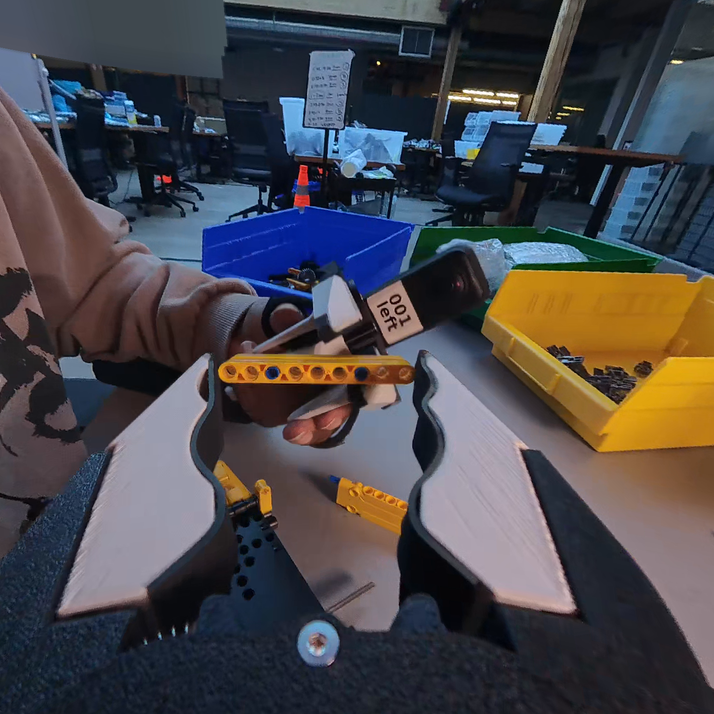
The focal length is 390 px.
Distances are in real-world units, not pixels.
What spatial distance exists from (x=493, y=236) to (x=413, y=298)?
51.8 centimetres

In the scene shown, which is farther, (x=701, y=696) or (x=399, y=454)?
(x=399, y=454)

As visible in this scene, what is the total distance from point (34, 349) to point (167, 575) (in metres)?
0.252

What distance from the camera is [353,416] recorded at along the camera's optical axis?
0.243 m

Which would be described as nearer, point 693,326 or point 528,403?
point 528,403

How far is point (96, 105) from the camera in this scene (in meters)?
2.926

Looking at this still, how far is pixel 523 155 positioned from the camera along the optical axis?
3516 millimetres

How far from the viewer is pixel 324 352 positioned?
0.670ft

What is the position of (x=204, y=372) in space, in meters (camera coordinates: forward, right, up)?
(0.114, -0.046, -0.005)

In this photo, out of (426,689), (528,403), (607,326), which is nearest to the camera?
(426,689)

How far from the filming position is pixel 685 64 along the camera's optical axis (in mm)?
4926

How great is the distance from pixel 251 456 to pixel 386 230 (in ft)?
1.685

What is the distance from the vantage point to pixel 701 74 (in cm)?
472.1

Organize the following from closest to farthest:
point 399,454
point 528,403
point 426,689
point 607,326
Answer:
1. point 426,689
2. point 399,454
3. point 528,403
4. point 607,326

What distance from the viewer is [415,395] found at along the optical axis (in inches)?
5.17

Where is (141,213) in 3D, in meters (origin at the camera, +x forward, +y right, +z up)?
(4.218, -2.380, 1.549)

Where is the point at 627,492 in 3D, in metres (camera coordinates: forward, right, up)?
(0.318, 0.211, -0.109)

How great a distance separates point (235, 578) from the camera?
18.4 centimetres

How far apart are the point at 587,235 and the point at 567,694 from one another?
3.776 meters

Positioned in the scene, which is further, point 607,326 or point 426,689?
point 607,326

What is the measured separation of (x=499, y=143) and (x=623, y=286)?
378.5 cm

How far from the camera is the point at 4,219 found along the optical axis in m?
0.225
